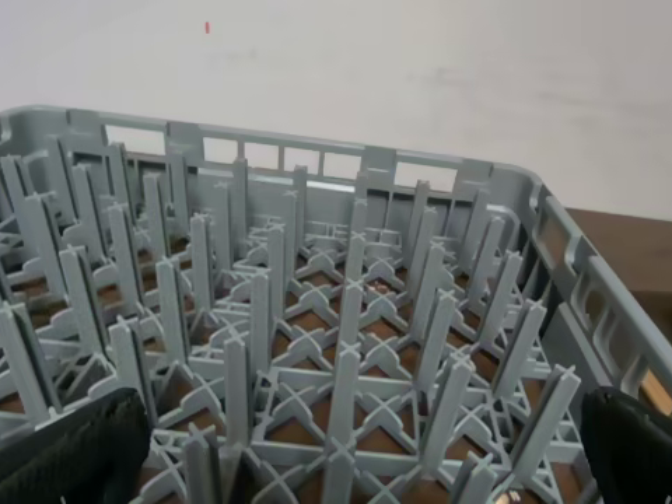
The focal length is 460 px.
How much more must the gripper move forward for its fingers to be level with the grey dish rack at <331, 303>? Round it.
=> 25 cm
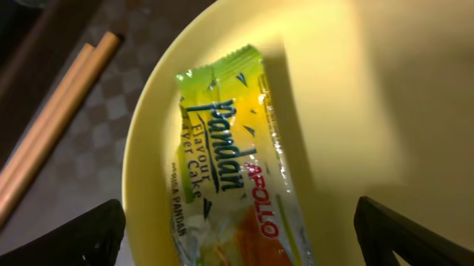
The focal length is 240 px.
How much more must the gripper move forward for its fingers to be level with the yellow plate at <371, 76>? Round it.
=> 5 cm
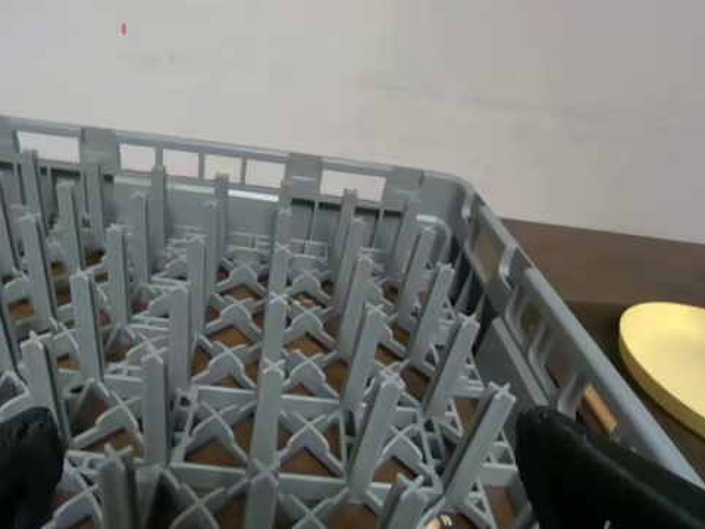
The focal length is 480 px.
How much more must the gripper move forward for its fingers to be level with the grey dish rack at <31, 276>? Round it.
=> 21 cm
